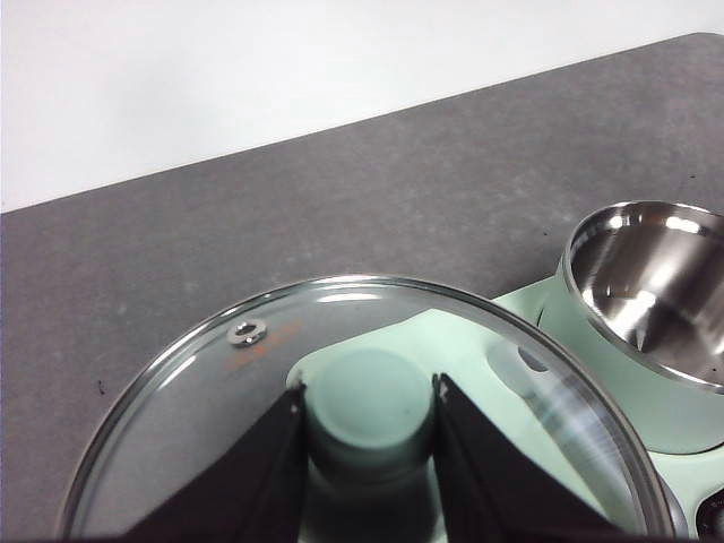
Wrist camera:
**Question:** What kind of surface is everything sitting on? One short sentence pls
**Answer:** It's a flat, dark grey surface.

**Question:** The lid at 205,420 is how far from the camera (inches)? No need to be exact.
**Answer:** It's roughly 6 inches from the lens.

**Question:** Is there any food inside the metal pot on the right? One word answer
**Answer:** No

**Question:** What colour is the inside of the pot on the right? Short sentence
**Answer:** The inside of the pot is shiny silver.

**Question:** Going by depth from the camera, is point 464,36 the nearer one relative to point 265,317?
**Answer:** no

**Question:** Compared with point 250,463, is point 694,210 farther from the camera?
**Answer:** yes

**Question:** Compare the depth of point 672,256 and point 178,261. Which is farther?
**Answer:** Point 178,261 lies farther out.

